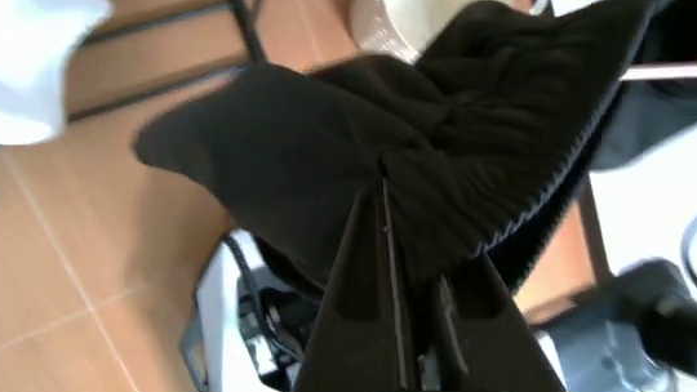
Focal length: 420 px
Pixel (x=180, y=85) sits 46 in from the camera.
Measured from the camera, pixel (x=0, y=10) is 22 in away.
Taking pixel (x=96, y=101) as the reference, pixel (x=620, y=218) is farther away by 16 in.
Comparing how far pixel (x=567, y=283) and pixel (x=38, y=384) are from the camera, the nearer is pixel (x=38, y=384).
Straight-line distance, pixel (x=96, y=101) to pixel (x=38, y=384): 29 in.
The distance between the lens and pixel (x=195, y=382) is 39 in.
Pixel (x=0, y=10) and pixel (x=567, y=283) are 71 in apart.
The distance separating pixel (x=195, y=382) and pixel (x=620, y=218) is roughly 60 in.
